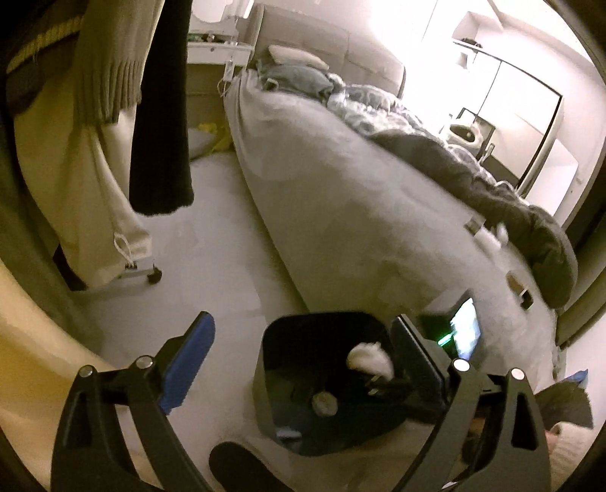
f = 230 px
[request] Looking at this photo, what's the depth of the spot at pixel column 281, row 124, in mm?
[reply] 693 millimeters
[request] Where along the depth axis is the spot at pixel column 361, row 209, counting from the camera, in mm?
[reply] 418 millimeters
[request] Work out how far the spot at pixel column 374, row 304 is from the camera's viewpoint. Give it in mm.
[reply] 379 millimeters
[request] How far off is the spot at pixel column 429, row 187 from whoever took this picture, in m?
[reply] 0.50 meters
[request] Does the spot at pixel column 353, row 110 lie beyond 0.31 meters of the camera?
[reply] Yep
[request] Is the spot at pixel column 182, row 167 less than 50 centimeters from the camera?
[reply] Yep
